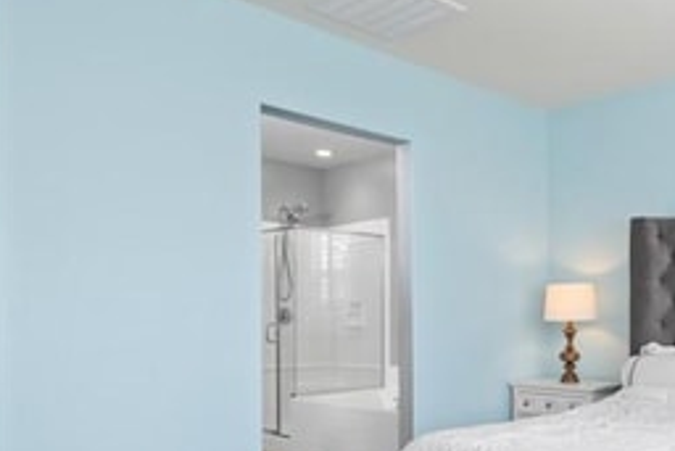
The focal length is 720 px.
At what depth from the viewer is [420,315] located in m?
4.33

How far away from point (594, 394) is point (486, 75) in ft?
6.96

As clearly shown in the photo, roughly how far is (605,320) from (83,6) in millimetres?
3386

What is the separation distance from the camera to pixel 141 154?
11.5 ft

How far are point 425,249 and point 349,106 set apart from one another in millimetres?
927

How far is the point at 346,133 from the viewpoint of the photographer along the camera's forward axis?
168 inches

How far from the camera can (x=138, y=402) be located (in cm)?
334

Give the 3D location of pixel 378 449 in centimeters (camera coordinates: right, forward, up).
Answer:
(29, 489, -155)

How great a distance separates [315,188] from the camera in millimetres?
7461

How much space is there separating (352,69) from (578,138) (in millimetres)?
1767

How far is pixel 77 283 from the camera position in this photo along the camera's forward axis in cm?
327

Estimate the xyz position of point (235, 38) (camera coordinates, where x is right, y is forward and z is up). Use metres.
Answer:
(-0.42, 3.86, 0.87)

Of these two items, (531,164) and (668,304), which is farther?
(531,164)

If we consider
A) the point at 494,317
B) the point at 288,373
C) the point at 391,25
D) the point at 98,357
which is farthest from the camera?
the point at 288,373

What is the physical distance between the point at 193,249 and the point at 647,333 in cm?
262

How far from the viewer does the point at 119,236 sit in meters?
3.40

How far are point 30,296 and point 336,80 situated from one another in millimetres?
1884

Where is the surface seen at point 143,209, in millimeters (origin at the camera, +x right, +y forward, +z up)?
(-783, 3475, 41)

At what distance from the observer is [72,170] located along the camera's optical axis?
10.9 ft

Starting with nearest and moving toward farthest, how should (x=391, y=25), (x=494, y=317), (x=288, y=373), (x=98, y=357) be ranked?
(x=98, y=357) < (x=391, y=25) < (x=494, y=317) < (x=288, y=373)

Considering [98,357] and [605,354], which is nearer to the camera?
[98,357]

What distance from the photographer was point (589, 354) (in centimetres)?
472

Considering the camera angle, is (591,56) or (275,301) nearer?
(591,56)
